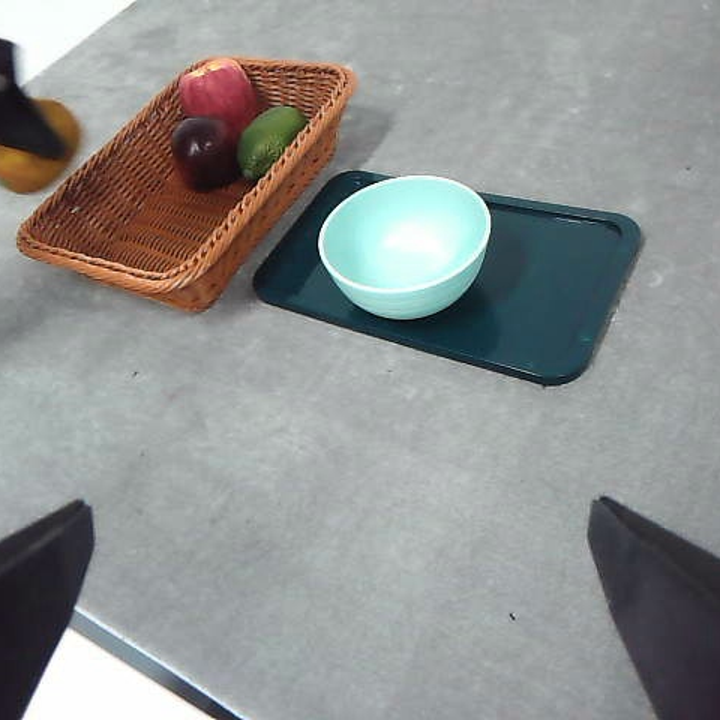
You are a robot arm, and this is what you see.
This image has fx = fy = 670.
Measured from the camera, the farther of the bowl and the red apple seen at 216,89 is the red apple.
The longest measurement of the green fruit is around 69 millimeters.
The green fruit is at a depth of 578 millimeters.
